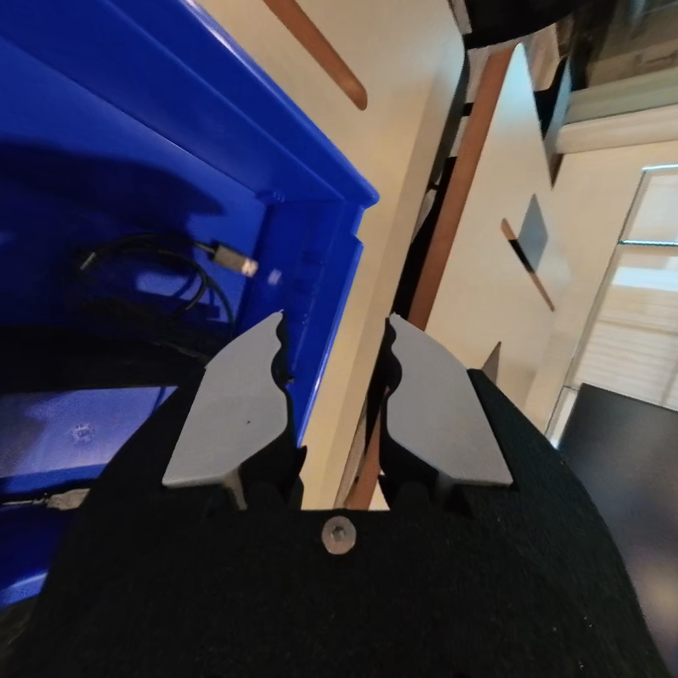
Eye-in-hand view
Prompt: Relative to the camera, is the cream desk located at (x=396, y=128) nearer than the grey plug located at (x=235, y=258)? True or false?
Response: False.

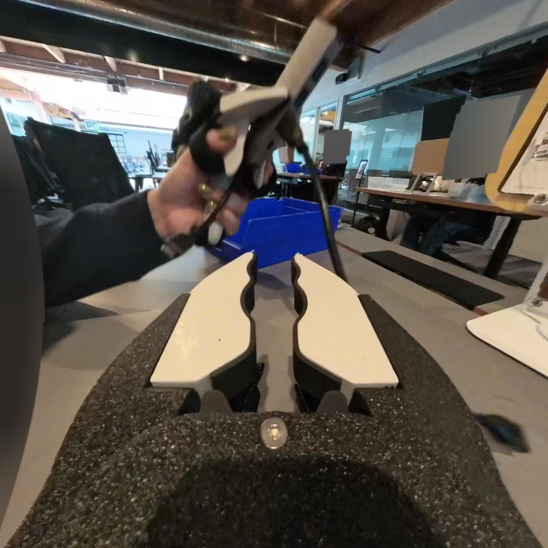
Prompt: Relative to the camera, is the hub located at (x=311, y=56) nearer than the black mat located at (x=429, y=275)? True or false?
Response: True.

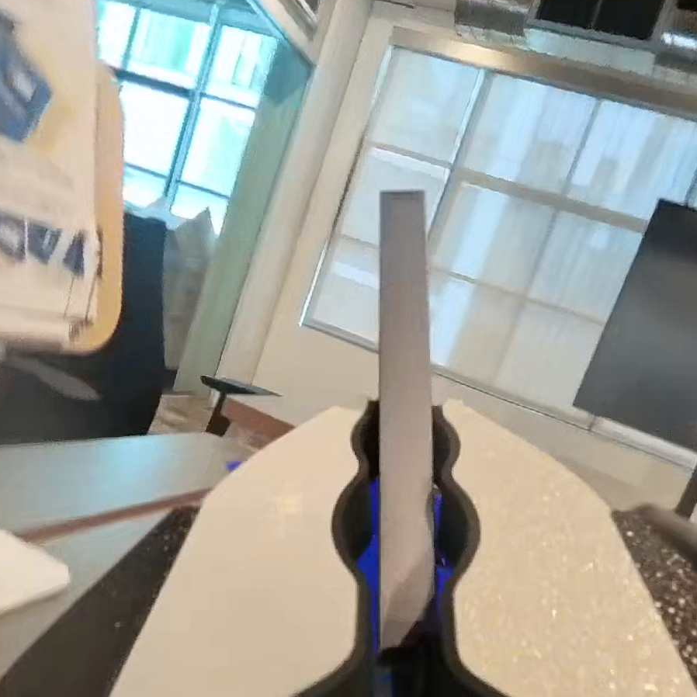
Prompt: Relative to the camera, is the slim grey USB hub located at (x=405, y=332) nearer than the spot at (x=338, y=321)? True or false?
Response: True.

